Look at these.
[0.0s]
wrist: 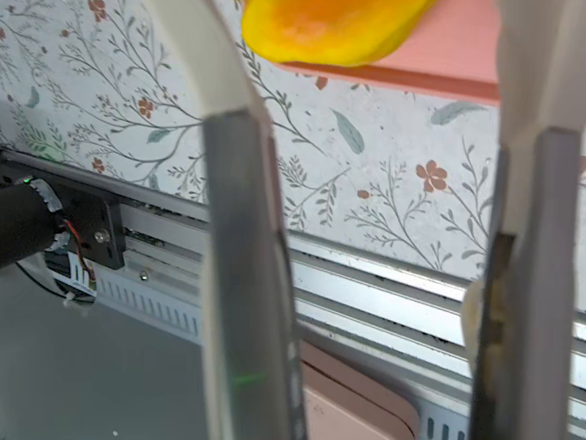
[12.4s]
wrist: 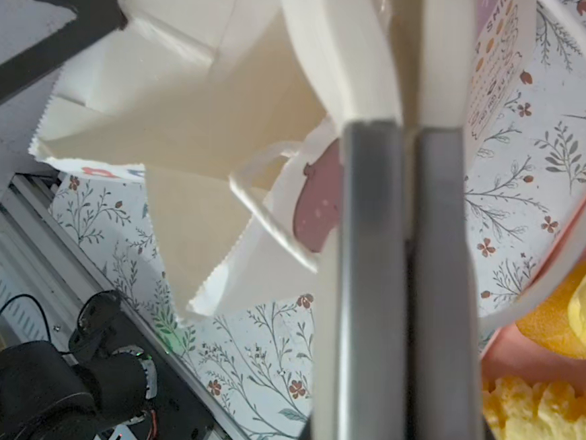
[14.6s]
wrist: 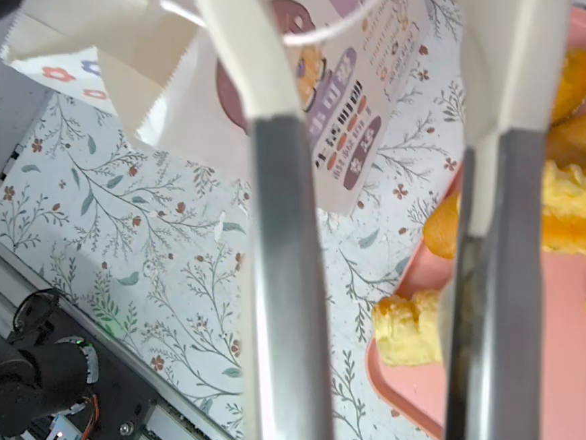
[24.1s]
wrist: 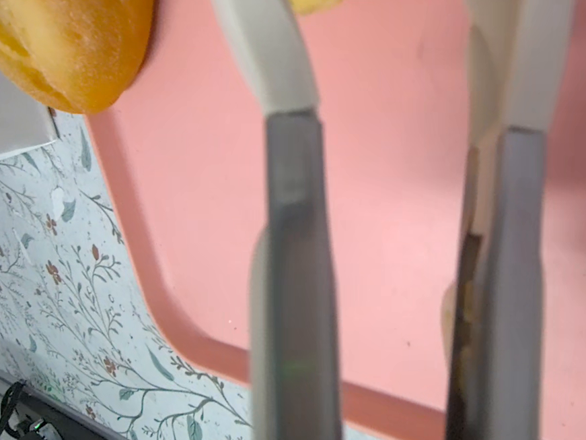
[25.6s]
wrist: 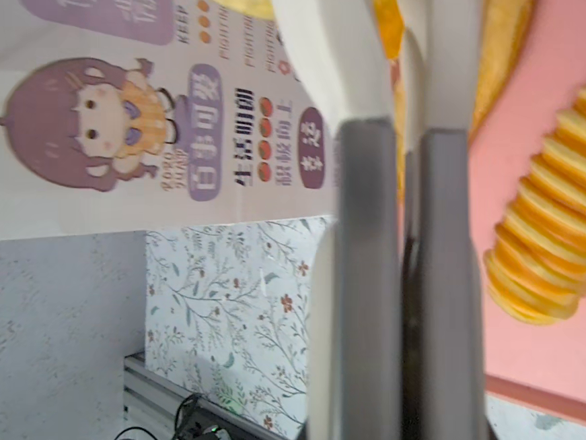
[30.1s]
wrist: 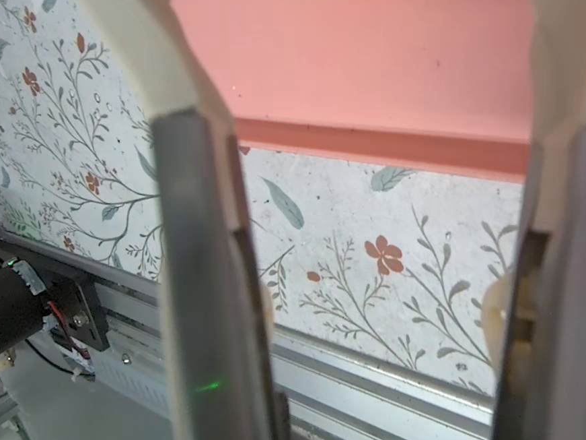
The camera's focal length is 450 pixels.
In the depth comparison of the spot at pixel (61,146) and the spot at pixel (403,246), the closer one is the spot at pixel (403,246).
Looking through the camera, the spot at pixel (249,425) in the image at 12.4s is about 47.6 cm away.
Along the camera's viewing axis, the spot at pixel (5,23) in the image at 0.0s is 45.3 cm out.
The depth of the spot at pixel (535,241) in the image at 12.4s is 33.9 cm.
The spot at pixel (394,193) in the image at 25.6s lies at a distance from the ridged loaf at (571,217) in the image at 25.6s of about 22.0 cm.
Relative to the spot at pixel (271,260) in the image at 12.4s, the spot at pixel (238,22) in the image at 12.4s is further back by 6.2 cm.
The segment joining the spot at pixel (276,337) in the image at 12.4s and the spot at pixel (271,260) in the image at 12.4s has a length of 30.7 cm.
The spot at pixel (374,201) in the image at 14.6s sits 44.2 cm from the camera.
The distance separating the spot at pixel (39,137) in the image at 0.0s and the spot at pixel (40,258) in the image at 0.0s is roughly 14.1 cm.
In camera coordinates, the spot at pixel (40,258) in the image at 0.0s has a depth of 56.9 cm.
